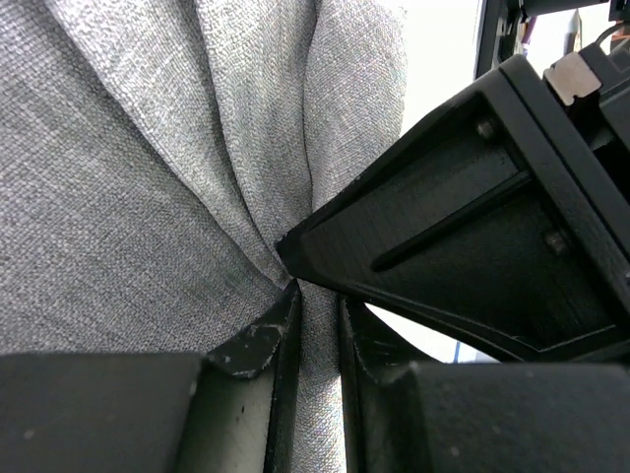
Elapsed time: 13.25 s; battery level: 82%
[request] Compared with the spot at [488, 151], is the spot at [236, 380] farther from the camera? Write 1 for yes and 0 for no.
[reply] 0
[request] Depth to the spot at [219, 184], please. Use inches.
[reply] 4.7 inches
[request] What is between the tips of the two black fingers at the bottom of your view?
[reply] A fold of the grey fabric is between the two fingertips.
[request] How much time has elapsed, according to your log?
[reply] According to the log, 13.25 s have elapsed.
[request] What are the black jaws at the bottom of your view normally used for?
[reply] Gripping and holding things
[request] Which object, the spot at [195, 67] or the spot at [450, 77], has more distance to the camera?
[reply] the spot at [450, 77]
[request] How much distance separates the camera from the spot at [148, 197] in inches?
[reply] 4.0 inches
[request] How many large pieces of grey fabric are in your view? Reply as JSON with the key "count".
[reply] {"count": 1}
